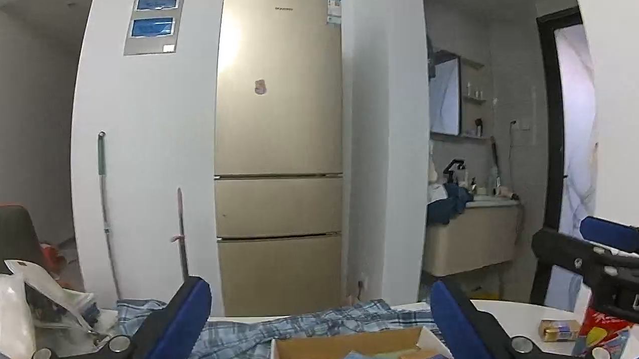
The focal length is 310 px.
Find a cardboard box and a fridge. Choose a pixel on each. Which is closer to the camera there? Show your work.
Cardboard box: at (289, 353), depth ≈ 41.7 cm
Fridge: at (277, 113), depth ≈ 119.3 cm
Depths: 41.7 < 119.3
Closer: cardboard box
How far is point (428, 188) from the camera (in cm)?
156.2
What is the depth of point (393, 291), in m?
1.543
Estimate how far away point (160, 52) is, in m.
1.449
